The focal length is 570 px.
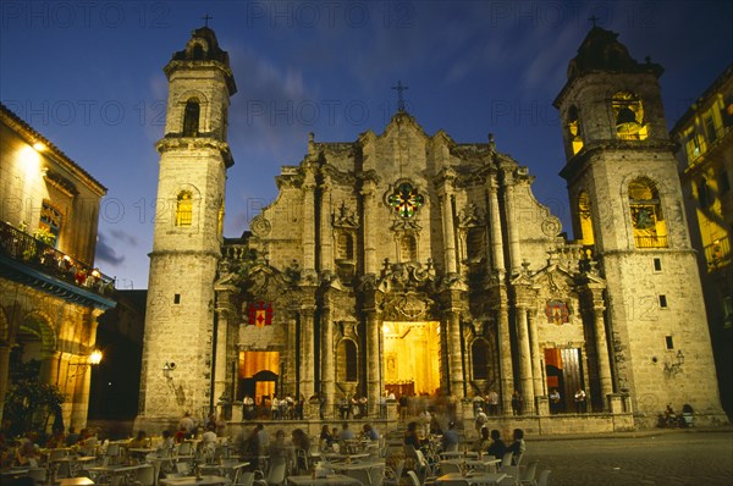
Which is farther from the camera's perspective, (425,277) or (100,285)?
(425,277)

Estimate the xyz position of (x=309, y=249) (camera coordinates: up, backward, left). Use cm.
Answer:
(-33, -2831, 282)

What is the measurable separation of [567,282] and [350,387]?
1199 centimetres

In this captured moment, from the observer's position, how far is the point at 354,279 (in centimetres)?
2919

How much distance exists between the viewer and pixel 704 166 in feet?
109

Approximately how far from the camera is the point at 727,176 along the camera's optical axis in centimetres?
3131

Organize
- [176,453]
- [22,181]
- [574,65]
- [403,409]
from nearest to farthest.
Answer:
[176,453] < [22,181] < [403,409] < [574,65]

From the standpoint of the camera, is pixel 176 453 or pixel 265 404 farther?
pixel 265 404

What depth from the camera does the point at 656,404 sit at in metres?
25.7

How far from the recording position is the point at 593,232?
1193 inches

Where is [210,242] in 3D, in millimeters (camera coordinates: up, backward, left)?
(29, -27234, 7443)

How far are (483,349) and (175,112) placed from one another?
19.5 meters

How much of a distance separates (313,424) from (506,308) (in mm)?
10729

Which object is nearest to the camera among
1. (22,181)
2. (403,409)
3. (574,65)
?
(22,181)

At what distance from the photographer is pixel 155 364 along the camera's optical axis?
25078 millimetres

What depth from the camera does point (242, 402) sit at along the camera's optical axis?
25.0 metres

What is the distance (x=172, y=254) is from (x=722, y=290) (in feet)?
97.7

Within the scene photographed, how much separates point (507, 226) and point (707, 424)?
12566 millimetres

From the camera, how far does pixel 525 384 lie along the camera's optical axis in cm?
2639

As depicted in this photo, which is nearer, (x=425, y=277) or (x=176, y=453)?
(x=176, y=453)

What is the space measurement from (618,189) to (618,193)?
7.9 inches

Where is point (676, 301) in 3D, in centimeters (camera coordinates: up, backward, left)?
(-275, -2702, -1468)

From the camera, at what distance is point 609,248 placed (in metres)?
28.0
